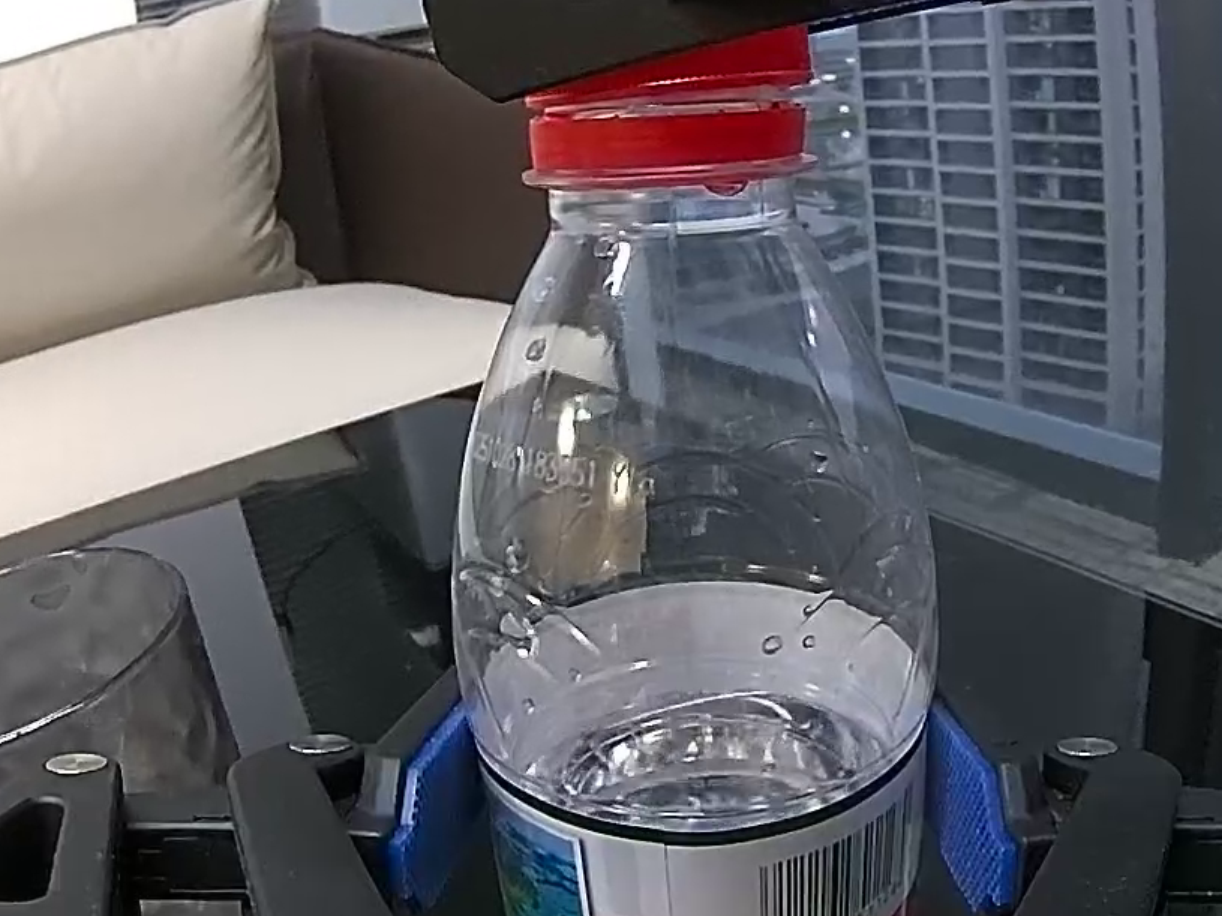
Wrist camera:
1. Estimate the actual length of the red cap near (697, 116).
3.0 centimetres.
2. I'm curious how wide the red cap near (697, 116) is.
1.4 centimetres.
3. Work out how far the red cap near (697, 116) is from the camera's viewpoint.
11.9 centimetres.
